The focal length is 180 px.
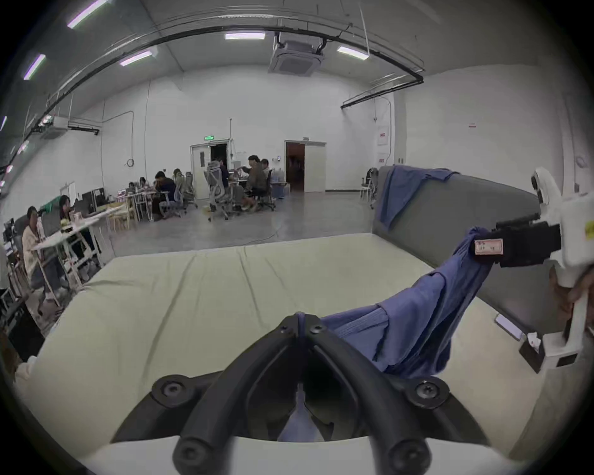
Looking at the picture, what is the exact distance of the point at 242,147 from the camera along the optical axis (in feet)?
19.117

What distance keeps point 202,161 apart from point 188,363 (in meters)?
6.858

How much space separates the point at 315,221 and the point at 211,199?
7.116 feet

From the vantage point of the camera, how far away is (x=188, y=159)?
17.656 feet

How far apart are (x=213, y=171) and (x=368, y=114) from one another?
7328 millimetres

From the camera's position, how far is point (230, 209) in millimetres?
3672

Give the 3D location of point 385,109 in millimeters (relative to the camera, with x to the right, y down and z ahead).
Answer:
(3795, -5496, 5847)

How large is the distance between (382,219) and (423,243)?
33.5 cm

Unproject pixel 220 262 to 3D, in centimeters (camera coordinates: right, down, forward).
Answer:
(-39.7, 13.1, 87.5)

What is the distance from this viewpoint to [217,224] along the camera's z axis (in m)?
3.223

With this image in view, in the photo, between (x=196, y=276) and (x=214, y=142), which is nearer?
(x=196, y=276)

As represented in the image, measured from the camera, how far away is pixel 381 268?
0.822 m

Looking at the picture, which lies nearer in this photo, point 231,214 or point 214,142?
point 231,214

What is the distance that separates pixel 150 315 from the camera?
1.566 ft

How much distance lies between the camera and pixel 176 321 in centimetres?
48.2

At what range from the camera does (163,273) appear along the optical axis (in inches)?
29.25

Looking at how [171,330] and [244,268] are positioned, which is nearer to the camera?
[171,330]

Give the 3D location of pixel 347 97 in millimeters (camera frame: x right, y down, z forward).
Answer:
(2149, -6031, 6001)

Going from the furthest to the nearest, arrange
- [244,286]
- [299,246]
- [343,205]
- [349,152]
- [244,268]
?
[349,152]
[343,205]
[299,246]
[244,268]
[244,286]

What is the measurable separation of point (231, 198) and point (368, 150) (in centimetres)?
670.3

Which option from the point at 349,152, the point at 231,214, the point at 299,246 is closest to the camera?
the point at 299,246

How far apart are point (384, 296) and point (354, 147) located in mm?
7906

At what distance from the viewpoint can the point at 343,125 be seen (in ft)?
21.257
